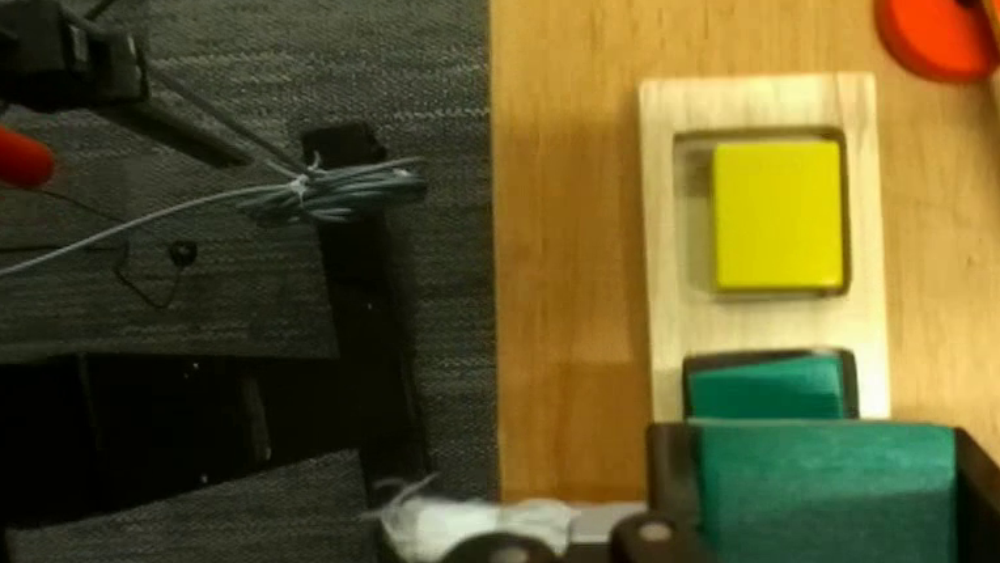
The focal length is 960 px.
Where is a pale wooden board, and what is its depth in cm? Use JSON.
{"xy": [817, 106], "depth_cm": 21.5}
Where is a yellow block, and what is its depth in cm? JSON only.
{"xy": [775, 174], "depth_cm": 21.0}
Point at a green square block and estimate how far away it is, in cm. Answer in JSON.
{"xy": [827, 492], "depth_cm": 14.7}
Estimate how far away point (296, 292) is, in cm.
112.0
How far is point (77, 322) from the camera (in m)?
1.119
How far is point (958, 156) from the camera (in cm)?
22.9
